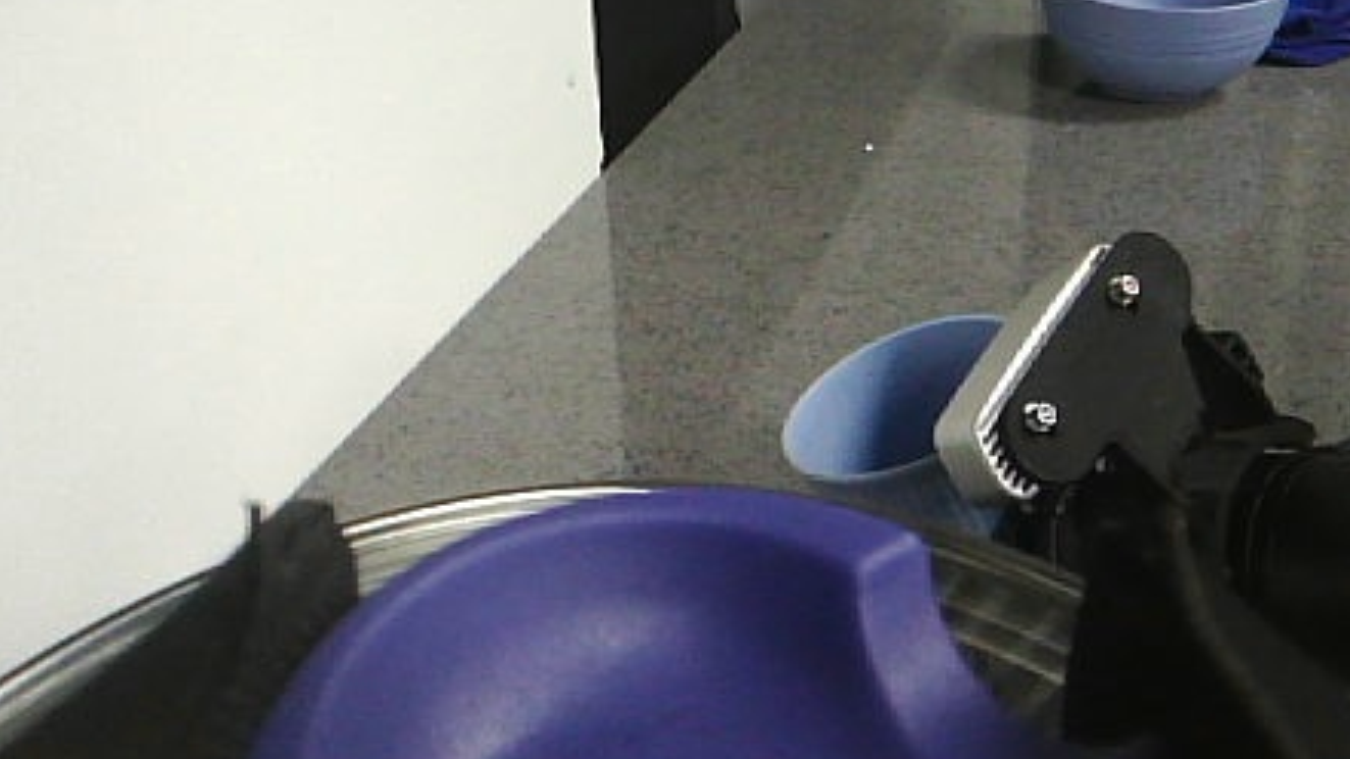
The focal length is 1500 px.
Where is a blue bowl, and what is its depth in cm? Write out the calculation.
Position in the image: (1164, 16)
Edge pixels: (1045, 16), (1281, 16)
Apparent size = 1281 − 1045 = 236 px
Physical size ≈ 12.8 cm
Distance = focal length × physical size / apparent size = 1500 × 12.8 / 236 = 81.4 cm
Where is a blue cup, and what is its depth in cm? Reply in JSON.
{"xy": [858, 436], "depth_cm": 48.2}
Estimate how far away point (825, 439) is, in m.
0.474
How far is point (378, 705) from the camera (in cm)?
9.6
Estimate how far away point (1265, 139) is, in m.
0.839
